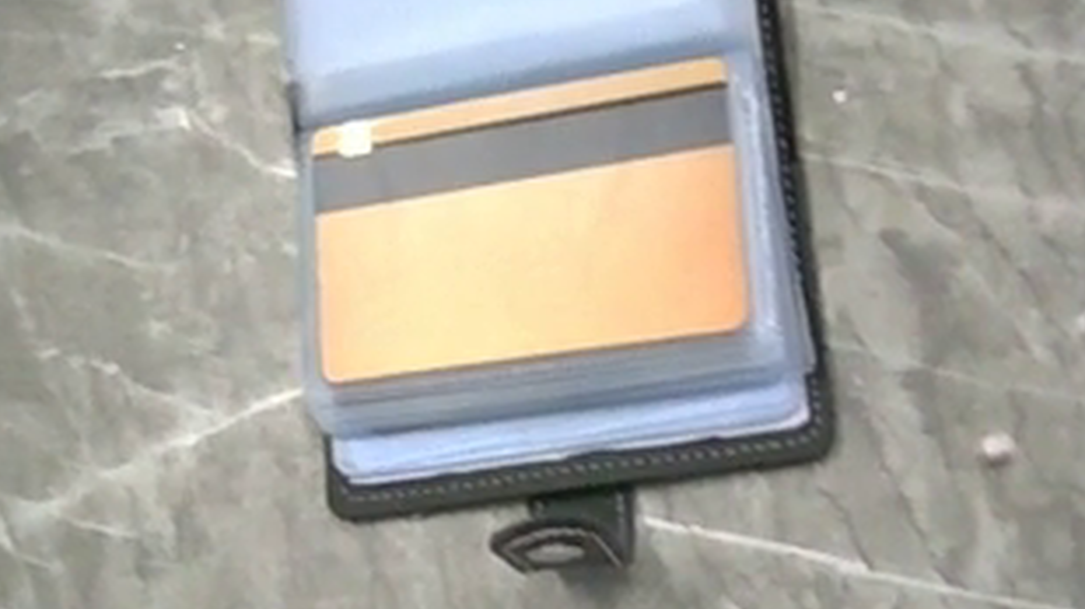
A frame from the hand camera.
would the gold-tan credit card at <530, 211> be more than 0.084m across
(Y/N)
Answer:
N
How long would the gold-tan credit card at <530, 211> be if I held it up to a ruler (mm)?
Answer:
85mm
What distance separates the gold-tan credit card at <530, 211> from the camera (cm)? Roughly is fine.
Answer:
30cm
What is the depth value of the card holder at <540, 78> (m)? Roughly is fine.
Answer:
0.30m
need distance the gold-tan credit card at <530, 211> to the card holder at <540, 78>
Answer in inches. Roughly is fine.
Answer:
1in
